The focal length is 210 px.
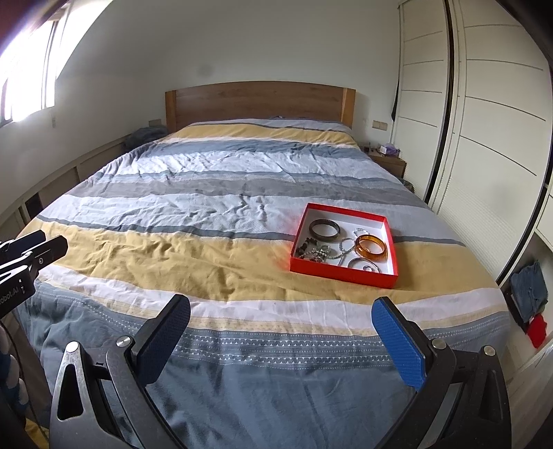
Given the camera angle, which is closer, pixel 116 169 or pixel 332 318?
pixel 332 318

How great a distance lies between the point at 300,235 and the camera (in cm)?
47.0

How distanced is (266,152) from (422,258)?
3.109ft

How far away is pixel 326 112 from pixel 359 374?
80.25 inches

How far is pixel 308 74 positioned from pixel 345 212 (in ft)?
5.848

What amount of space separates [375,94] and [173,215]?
7.028ft

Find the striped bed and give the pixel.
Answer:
(207, 214)

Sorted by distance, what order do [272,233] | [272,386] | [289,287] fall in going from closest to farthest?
[272,386] < [289,287] < [272,233]

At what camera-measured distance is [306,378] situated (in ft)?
0.722

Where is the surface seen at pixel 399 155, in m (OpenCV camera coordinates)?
(1.161, -0.788, 1.771)

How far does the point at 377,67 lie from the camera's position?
57.30 inches

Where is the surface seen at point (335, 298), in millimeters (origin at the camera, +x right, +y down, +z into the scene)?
(91, 105, 337)

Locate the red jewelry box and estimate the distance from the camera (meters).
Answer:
(340, 271), 0.361 meters

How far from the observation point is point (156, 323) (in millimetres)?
73

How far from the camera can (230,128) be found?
4.820ft

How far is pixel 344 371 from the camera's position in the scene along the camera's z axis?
8.79 inches

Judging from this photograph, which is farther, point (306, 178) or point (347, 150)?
point (347, 150)

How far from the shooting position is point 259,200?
0.604 m

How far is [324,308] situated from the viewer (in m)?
0.314
